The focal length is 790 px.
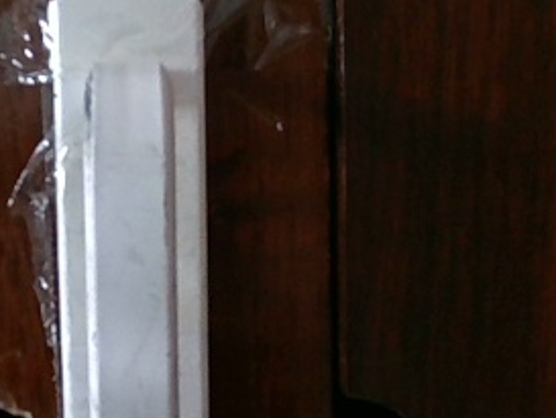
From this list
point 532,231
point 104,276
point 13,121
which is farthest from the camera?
point 532,231

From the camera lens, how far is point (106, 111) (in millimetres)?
131

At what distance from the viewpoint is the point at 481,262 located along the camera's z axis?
175 mm

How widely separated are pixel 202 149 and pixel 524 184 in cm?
7.2

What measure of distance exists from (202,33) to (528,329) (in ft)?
0.314

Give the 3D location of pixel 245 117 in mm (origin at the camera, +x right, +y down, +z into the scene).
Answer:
(-7, -19, 165)

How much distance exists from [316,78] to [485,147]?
1.55 inches

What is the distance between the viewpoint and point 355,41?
16.6 centimetres

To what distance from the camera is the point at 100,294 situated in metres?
0.129

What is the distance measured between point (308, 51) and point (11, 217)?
7.0cm

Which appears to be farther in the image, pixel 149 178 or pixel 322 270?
pixel 322 270

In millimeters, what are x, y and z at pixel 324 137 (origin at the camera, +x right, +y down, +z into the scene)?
(10, -15, 168)

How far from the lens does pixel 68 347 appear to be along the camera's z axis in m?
0.149

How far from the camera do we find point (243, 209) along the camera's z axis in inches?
6.53

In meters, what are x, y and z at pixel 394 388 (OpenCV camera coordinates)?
(0.025, 0.039, 0.173)

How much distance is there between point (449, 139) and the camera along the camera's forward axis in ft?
0.562

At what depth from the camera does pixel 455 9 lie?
17.0 cm

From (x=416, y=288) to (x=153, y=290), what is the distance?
0.216ft

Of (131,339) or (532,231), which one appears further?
(532,231)

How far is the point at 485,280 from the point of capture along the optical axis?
175mm

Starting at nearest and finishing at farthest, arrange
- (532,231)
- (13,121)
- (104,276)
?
(104,276)
(13,121)
(532,231)

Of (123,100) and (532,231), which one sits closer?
(123,100)

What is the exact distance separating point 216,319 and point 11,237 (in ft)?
0.149
